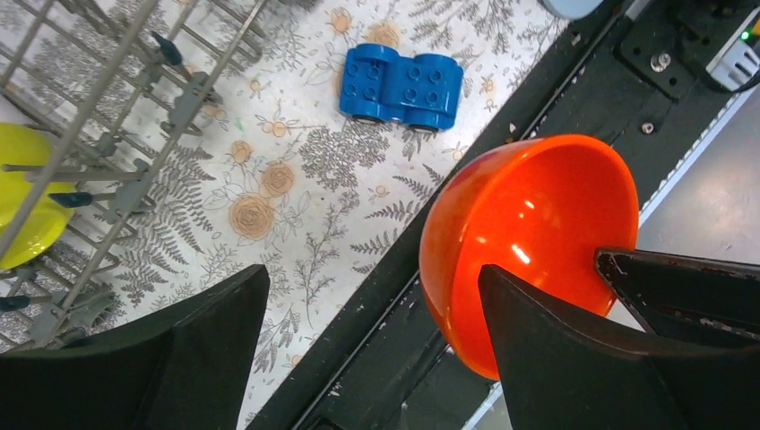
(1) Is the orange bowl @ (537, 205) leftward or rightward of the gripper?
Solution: Right
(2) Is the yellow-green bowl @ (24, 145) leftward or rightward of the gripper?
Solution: Left
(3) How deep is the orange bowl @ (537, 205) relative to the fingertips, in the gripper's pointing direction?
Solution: 5.2 centimetres
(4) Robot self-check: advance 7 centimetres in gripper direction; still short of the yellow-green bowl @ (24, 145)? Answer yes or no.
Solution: Yes
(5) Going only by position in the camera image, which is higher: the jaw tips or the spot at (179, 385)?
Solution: The jaw tips
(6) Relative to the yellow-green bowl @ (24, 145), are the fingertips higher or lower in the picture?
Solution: Lower
